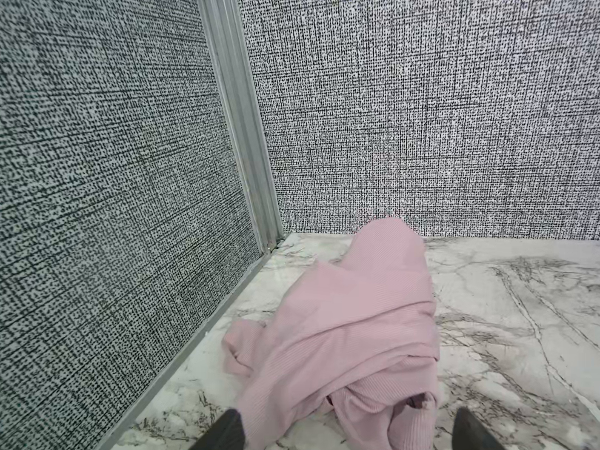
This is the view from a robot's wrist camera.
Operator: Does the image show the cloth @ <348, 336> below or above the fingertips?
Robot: Above.
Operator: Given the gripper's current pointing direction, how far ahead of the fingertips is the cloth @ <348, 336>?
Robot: 0.111 metres.
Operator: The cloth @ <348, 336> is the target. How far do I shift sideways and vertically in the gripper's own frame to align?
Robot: Right 0.006 metres; down 0.060 metres.
